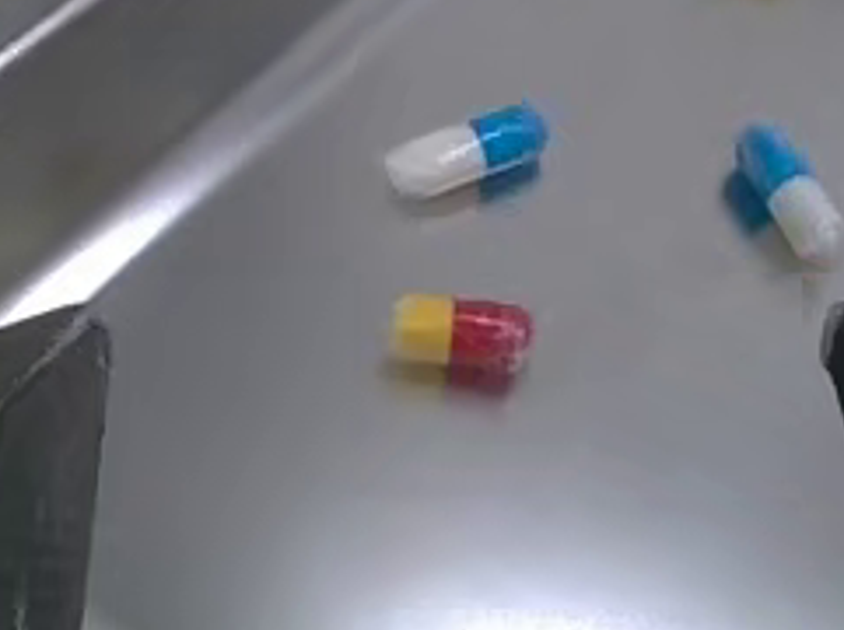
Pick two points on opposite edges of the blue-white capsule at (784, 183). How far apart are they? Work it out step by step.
Real size ~ 2.1 cm
Opposite edges: (746, 128), (835, 258)
Apparent size = sqrt((835 - 746)**2 + (258 - 128)**2) = 158 px
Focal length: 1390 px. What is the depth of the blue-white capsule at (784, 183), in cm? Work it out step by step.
Depth = focal length * real size / apparent size = 1390 * 2.1 / 158 = 18.5 cm
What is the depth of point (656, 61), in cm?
20.3
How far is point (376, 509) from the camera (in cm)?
15.5
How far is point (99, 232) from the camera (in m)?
0.180
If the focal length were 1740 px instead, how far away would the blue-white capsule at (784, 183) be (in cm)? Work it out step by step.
Depth = focal length * real size / apparent size = 1740 * 2.1 / 158 = 23.1 cm
